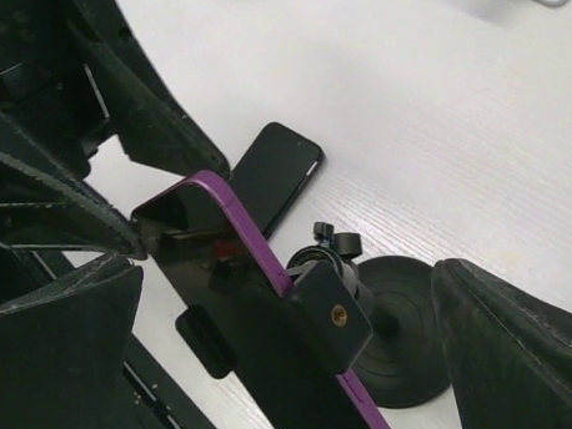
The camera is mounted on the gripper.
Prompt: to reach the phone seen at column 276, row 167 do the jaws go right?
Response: No.

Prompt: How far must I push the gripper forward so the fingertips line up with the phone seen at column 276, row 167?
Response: Something like 0.252m.

